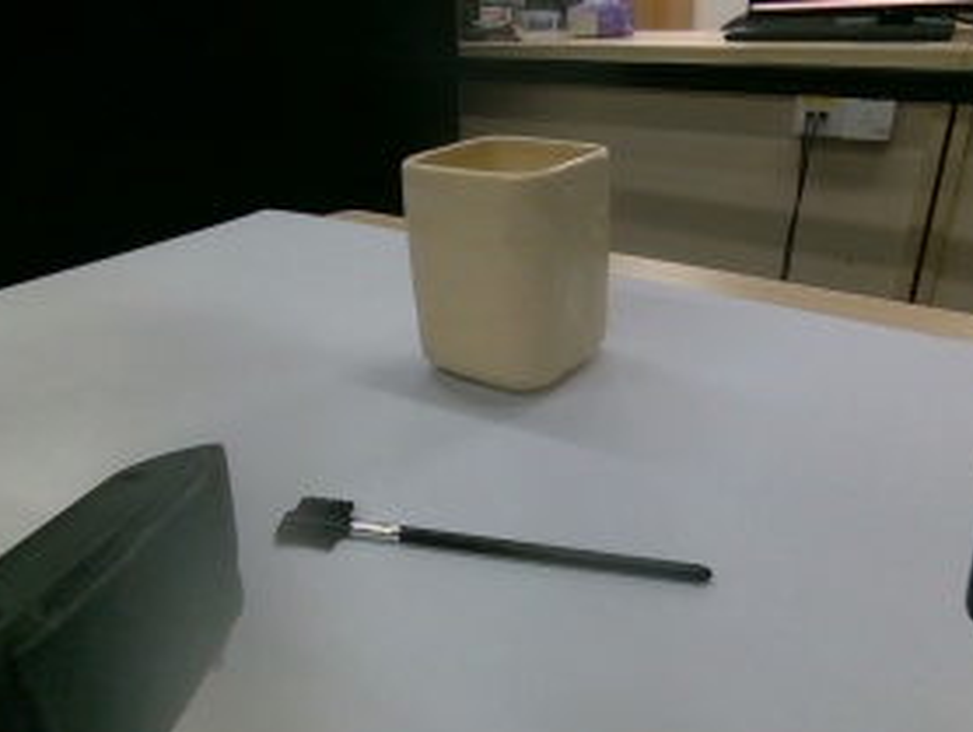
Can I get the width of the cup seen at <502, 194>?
roughly 99 millimetres

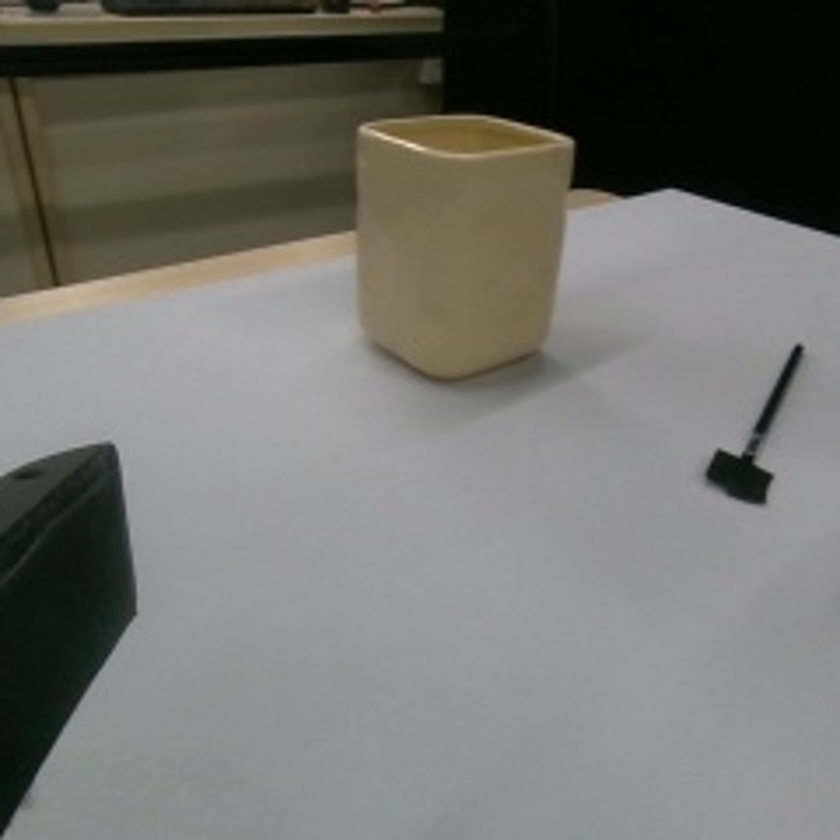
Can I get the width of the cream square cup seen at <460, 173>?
roughly 98 millimetres

